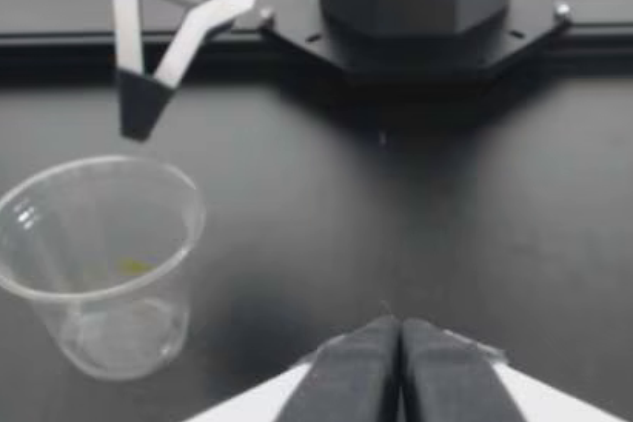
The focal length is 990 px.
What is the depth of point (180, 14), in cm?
66.5
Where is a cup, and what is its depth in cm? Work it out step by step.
Position in the image: (93, 239)
Edge pixels: (37, 174), (187, 329)
Apparent span = sqrt((187 - 37)^2 + (329 - 174)^2) = 216 px
Real span ≈ 9.6 cm
Depth = focal length * real span / apparent span = 990 * 9.6 / 216 = 44.0 cm
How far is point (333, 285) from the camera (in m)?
0.48
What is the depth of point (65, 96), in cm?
60.4
